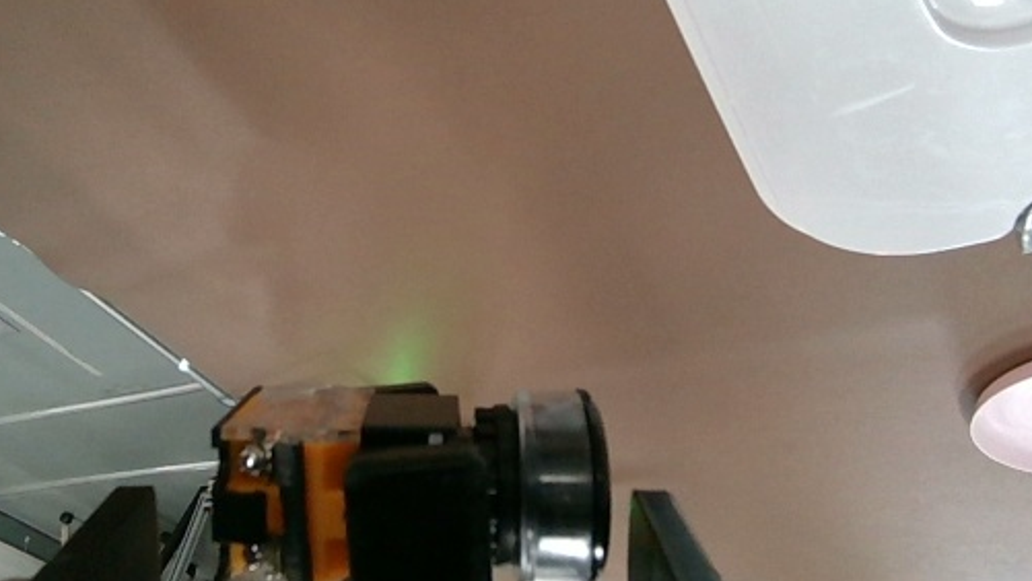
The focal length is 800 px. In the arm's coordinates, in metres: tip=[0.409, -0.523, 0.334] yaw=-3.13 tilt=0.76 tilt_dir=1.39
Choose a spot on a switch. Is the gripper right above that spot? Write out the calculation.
Switch: pixel (303, 491)
Going straight down, the gripper lands at: (402, 487)
Gap right in the picture: about -0.024 m
Gap up in the picture: about -0.013 m
Picture right, in the arm's axes = (cos(yaw), sin(yaw)) = (cos(-3.13), sin(-3.13)) = (-1.000, -0.012)
Picture up, in the arm's axes = (-sin(yaw), cos(yaw)) = (0.012, -1.000)
Move = gap right * picture right + gap up * picture up = -0.024 * (-1.000, -0.012) + (-0.013) * (0.012, -1.000) = (0.024, 0.013) m
Goal = tip + move = (0.409, -0.523) + (0.024, 0.013) = (0.433, -0.510) m
Length of the move = sqrt(0.024^2 + 0.013^2) = 0.027 m
Lined up (within 0.02 m)? 0.027 >= 0.02, so no
